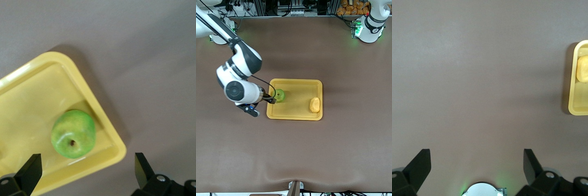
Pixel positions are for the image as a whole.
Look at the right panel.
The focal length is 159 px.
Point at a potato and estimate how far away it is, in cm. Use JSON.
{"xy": [585, 68], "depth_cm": 51.7}
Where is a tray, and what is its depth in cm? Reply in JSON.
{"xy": [571, 81], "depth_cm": 55.4}
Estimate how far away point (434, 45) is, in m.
0.554
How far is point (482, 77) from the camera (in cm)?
57.5
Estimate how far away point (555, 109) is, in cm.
59.5
